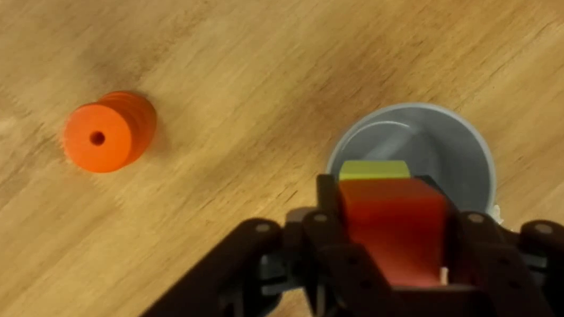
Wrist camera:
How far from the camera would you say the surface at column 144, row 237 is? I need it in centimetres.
25.8 cm
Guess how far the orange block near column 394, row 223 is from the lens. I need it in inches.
5.0 in
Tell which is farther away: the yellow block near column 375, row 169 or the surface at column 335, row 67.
the surface at column 335, row 67
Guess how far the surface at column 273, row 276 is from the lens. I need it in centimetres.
11.7 cm
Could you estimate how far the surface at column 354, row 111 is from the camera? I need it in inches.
9.5 in
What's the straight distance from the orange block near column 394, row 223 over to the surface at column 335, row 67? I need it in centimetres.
13.6 cm
